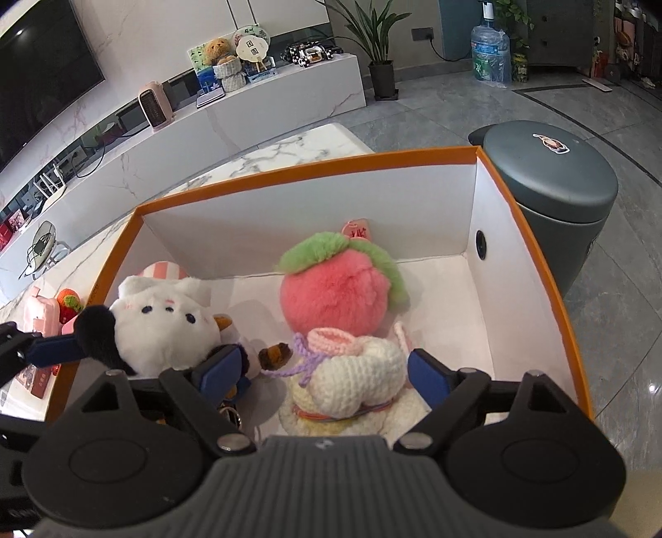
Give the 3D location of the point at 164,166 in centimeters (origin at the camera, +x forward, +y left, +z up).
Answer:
(132.8, 80.4, 56.1)

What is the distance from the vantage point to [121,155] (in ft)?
3.895

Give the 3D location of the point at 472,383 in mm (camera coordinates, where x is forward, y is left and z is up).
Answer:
(84, -45, -32)

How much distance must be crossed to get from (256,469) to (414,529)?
0.097ft

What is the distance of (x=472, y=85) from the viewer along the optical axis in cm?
150.4

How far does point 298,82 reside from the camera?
127.9 centimetres

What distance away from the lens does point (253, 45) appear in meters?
1.195

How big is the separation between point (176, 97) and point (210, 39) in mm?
380

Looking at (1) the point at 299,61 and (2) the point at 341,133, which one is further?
(1) the point at 299,61

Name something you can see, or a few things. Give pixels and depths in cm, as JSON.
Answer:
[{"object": "crochet toy", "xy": [355, 385], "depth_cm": 14.7}, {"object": "box", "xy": [514, 276], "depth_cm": 16.4}]

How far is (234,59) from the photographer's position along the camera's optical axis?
1.171 metres

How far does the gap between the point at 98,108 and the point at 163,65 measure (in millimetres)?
429

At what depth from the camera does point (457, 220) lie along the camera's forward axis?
0.791 feet

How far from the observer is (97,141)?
127.3 centimetres

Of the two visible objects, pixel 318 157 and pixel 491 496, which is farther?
pixel 318 157

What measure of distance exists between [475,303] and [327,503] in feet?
0.790

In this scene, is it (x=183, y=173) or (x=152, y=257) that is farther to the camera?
(x=183, y=173)

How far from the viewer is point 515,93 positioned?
1.388 m
